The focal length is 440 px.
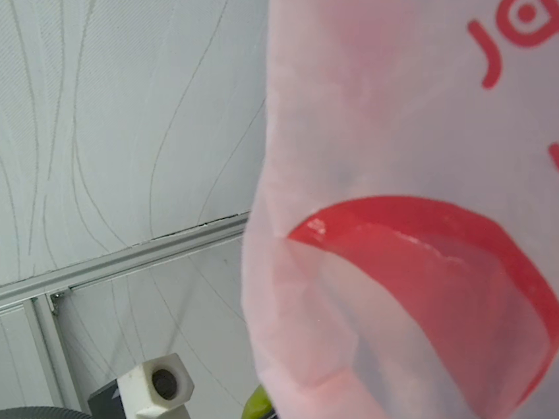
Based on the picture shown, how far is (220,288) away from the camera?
0.909 meters

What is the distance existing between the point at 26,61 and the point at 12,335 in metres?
0.490

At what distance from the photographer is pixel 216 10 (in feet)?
1.793

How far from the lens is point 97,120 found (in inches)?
24.45

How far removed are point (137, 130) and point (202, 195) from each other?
0.704 feet

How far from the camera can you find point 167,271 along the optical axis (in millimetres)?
921

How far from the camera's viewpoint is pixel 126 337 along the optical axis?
857 millimetres

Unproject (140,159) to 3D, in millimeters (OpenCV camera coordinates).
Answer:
(-178, -63, 710)

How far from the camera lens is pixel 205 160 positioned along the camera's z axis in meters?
0.775

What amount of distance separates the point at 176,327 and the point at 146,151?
1.052ft

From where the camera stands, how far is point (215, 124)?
70.8 centimetres

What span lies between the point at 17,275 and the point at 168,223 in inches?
8.78

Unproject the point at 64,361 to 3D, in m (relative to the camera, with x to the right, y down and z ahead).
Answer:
(-0.326, 0.233, 0.832)

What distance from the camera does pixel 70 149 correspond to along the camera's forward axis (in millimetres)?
646

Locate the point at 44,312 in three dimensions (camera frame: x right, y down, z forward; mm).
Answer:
(-364, 163, 866)

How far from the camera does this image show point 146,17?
52.4cm

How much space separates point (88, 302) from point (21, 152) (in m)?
0.338
